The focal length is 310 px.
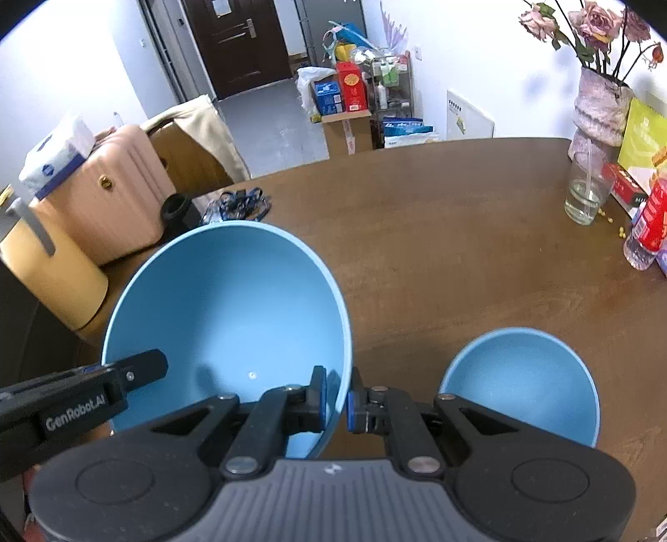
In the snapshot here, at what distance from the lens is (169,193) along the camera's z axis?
0.559 meters

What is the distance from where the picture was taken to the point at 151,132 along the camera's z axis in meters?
0.603

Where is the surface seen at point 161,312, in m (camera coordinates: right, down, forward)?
(-0.106, 0.008, 0.168)

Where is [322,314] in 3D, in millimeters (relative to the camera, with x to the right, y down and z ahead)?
(-7, 8, 166)

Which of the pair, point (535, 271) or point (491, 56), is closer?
point (535, 271)

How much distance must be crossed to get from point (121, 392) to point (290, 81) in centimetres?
474.1

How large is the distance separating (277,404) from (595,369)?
392 mm

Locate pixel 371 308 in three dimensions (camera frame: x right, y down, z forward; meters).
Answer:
(0.045, 0.010, 0.386)

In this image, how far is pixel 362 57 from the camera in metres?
1.506

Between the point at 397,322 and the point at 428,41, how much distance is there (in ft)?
5.358

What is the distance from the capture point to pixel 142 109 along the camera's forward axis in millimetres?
1844

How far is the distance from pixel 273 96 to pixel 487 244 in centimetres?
392.5

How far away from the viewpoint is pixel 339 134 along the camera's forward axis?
1.781 meters

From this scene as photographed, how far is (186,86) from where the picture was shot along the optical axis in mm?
2940

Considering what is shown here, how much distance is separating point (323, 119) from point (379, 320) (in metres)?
1.705

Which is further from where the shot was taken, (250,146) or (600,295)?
(250,146)

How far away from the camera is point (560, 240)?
394mm

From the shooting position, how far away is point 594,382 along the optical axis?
0.268 metres

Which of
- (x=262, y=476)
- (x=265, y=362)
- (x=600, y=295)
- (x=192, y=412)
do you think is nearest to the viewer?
(x=262, y=476)

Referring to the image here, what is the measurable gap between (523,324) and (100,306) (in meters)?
0.721

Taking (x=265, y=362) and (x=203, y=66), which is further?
(x=203, y=66)

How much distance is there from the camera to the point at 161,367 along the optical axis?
0.505 ft

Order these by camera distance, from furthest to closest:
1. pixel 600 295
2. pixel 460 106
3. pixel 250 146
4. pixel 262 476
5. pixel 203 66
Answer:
pixel 203 66 > pixel 250 146 > pixel 460 106 > pixel 600 295 > pixel 262 476
